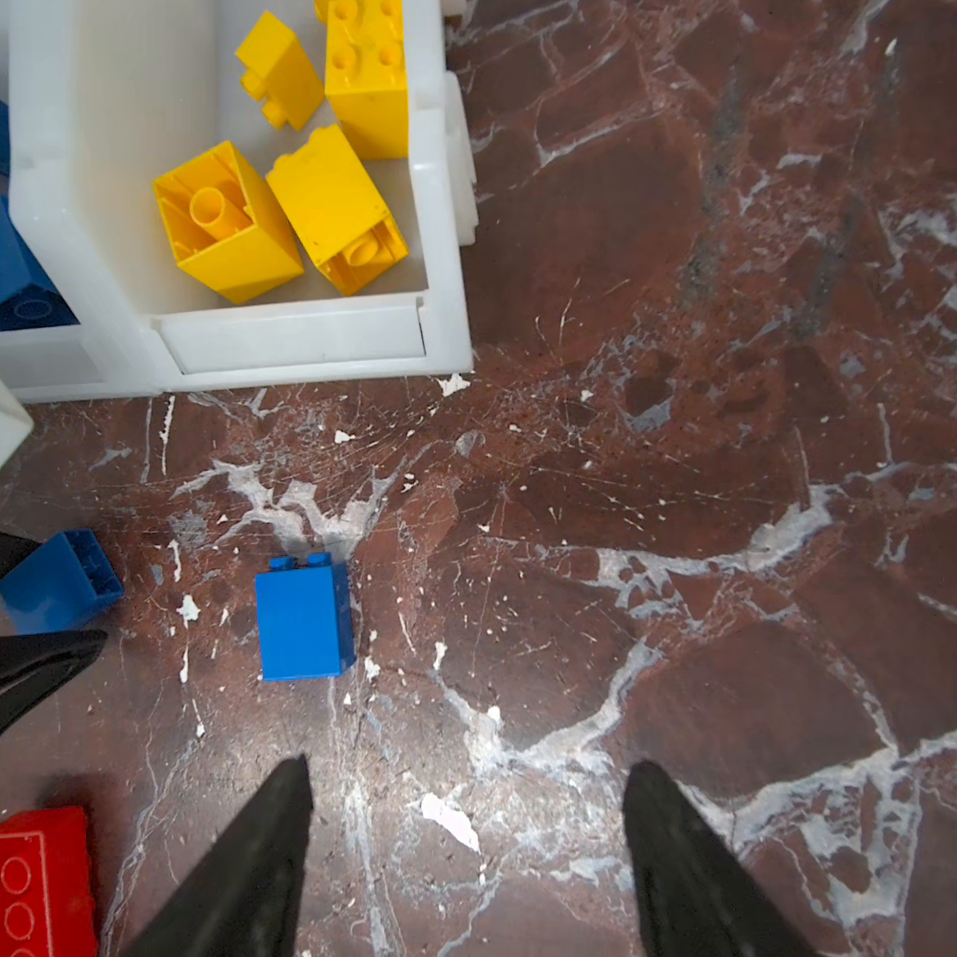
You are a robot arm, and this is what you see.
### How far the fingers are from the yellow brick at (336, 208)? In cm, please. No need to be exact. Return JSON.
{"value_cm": 17}

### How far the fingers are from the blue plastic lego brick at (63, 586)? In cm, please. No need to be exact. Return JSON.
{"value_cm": 21}

